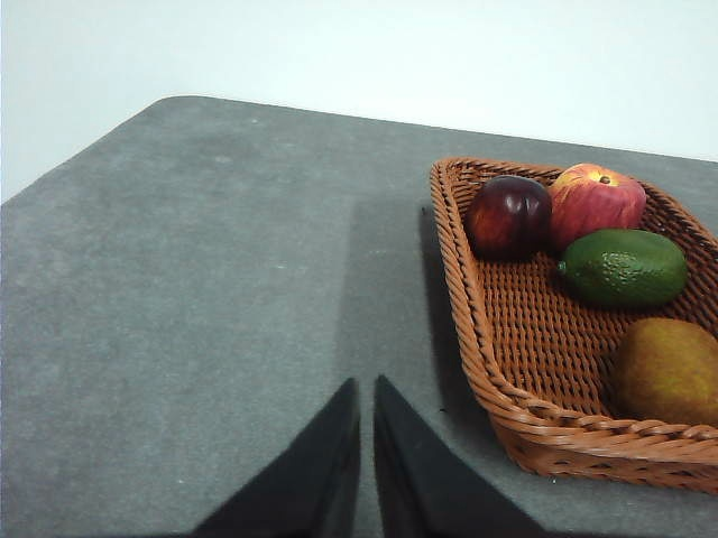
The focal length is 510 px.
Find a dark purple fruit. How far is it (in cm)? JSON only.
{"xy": [508, 215], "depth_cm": 36.6}
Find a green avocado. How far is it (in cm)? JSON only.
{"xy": [624, 267], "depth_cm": 32.7}
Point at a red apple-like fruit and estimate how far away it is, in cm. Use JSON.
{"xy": [594, 202], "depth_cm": 36.6}
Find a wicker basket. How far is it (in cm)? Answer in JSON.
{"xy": [495, 388], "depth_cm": 20.8}
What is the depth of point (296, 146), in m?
0.59
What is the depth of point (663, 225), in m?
0.40
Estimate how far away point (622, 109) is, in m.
0.70
